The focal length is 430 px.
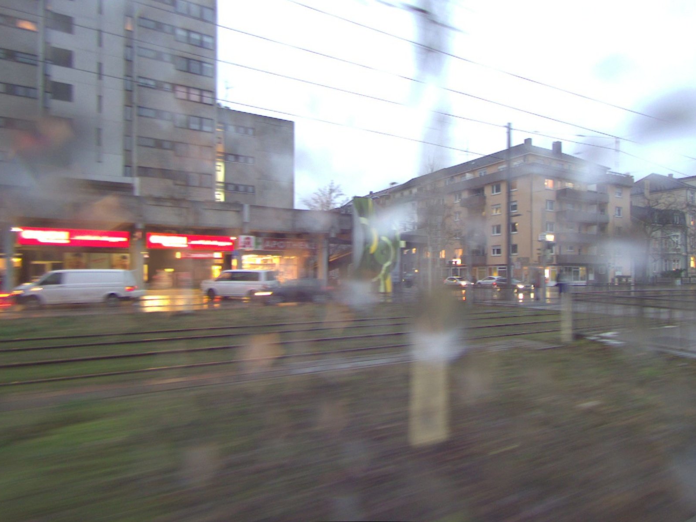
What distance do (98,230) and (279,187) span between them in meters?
28.3

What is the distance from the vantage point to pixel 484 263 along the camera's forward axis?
6062 cm

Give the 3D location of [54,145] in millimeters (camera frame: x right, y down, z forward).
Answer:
(-24215, -9189, 36750)

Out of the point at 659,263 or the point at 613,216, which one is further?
the point at 659,263

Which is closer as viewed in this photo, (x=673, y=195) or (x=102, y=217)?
(x=102, y=217)

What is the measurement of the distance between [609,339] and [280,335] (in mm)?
6707

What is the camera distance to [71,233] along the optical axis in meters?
29.4

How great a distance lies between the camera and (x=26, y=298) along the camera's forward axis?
2211 cm

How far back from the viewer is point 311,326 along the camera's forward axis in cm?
1066

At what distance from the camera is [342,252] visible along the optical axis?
171 ft

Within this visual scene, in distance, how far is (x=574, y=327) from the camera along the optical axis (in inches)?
346

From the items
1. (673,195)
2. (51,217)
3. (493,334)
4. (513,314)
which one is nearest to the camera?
(493,334)

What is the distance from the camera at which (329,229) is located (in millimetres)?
36483

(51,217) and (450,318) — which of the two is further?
(51,217)

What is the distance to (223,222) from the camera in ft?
107

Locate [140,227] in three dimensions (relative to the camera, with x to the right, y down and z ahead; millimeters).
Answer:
(-14759, -2265, 31397)

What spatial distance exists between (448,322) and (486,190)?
52.9 metres

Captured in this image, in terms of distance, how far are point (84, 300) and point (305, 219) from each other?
55.6 feet

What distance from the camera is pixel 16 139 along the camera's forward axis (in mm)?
37636

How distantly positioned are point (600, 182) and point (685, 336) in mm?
61668

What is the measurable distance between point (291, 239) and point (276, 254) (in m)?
5.73

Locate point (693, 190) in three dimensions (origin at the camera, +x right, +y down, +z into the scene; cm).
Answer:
(6218, -1210, 7408)

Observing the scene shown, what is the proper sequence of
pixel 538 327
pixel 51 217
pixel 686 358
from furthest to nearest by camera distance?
pixel 51 217 → pixel 538 327 → pixel 686 358
